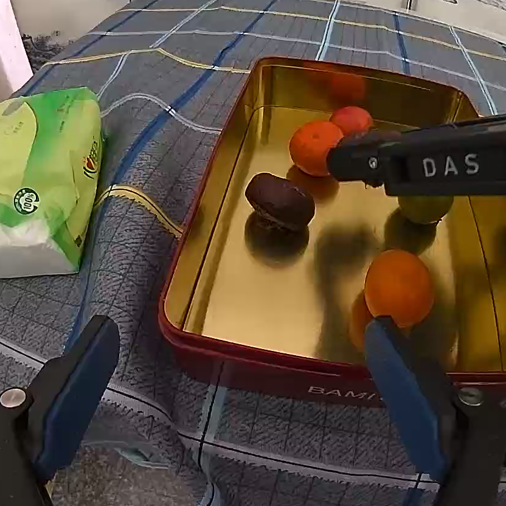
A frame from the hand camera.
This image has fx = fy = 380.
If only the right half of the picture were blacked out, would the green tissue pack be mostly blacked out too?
no
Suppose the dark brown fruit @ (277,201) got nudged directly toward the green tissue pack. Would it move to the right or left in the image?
left
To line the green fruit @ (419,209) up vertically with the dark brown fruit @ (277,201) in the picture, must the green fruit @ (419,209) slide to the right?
no
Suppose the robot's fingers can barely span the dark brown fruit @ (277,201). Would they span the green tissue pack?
no
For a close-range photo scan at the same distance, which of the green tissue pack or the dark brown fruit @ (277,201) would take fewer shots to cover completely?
the dark brown fruit
